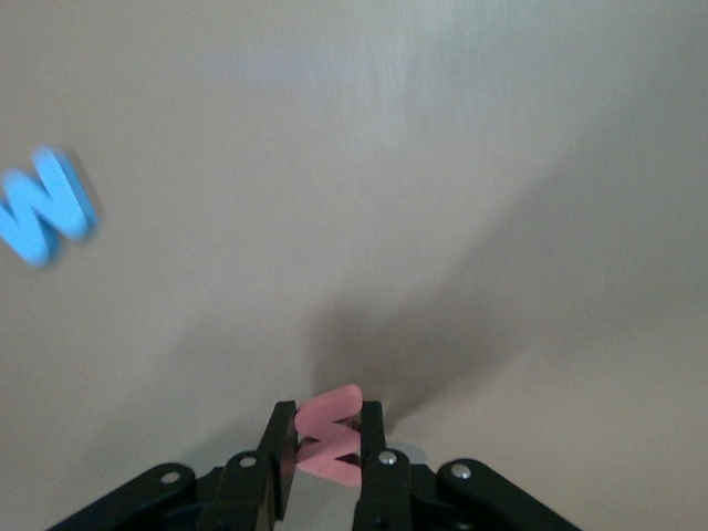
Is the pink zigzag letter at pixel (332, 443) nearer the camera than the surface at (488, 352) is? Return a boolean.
True
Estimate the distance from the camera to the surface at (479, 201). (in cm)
16.6 cm
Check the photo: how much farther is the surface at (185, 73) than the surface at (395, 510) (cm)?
7.5 cm
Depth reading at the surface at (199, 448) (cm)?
18.1 cm
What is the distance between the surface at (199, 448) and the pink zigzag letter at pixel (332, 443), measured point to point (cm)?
7.1 cm
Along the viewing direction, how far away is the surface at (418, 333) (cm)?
17.3 cm
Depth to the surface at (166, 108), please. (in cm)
16.6 cm
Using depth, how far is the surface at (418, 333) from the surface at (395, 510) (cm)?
8.9 cm
